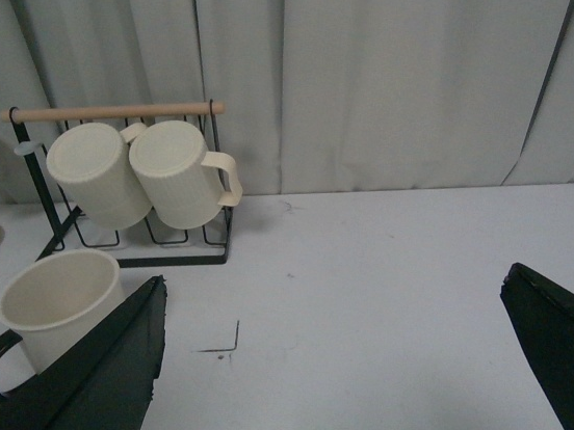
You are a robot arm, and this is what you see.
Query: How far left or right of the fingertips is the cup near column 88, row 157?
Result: left: 0.197 meters
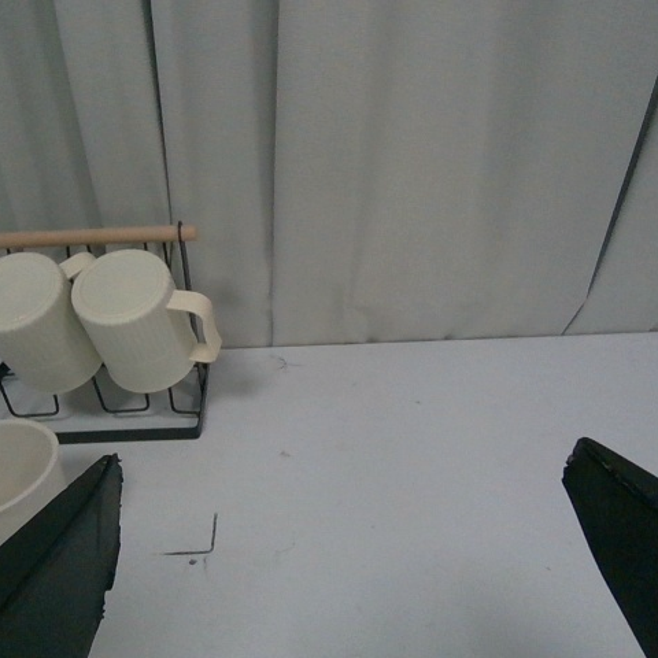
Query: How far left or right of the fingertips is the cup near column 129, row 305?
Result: left: 0.115 meters
